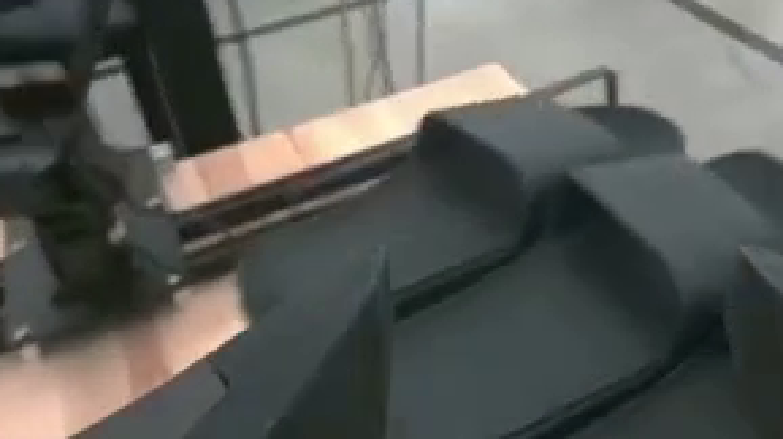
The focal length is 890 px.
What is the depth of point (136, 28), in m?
0.965
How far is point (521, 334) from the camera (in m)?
0.354
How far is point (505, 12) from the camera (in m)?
3.144
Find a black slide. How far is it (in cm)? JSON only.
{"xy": [581, 318], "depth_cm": 35.9}
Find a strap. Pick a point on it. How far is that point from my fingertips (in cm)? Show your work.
Where the fingertips would meet: at (565, 281), depth ≈ 10.9 cm
Strap: at (673, 223), depth ≈ 35.2 cm
Forward = object depth - fingertip depth = 35.2 - 10.9 = 24.3 cm
Right of the fingertips ≈ 6.6 cm
Down from the fingertips ≈ 1.8 cm
Total distance = √(forward² + right² + down²) = √(24.3² + 6.6² + 1.8²) = 25.2 cm
